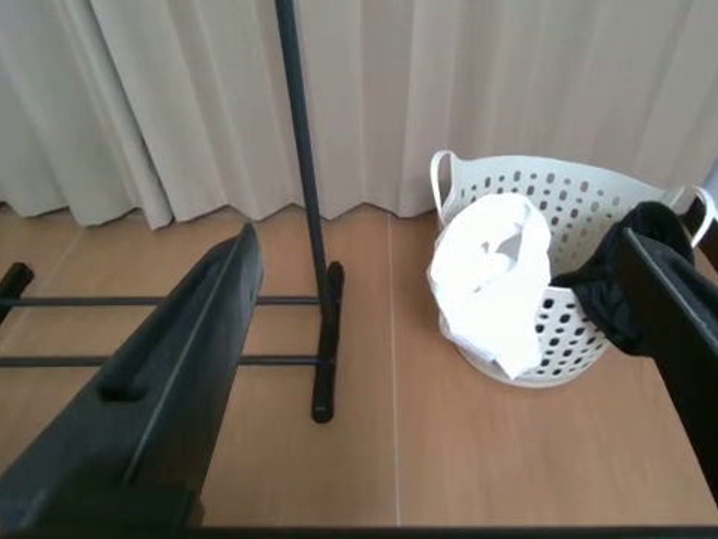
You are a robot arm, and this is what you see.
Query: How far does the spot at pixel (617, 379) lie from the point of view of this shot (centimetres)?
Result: roughly 94.4 cm
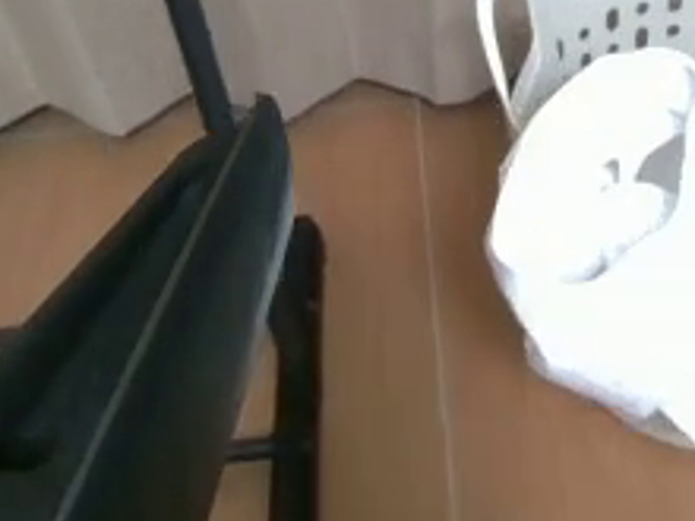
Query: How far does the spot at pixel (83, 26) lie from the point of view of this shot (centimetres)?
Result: roughly 118.1 cm
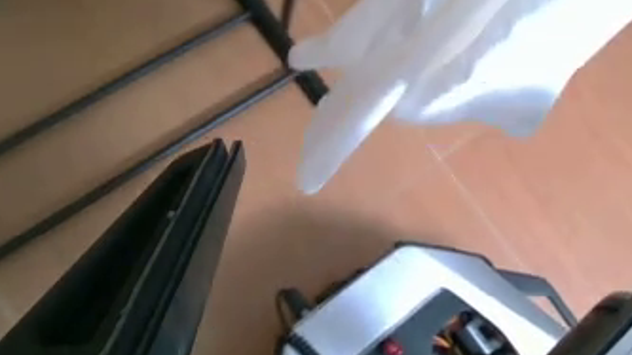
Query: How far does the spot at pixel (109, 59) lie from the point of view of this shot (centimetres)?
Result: roughly 128.3 cm
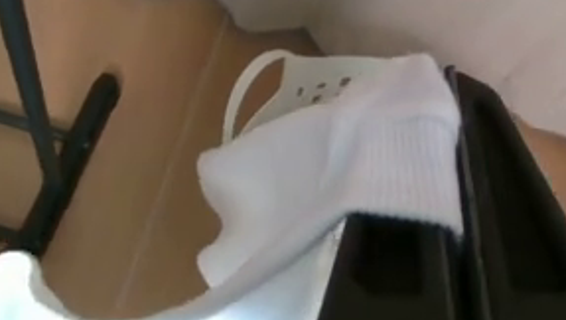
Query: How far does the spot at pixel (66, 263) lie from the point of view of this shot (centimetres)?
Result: roughly 96.7 cm
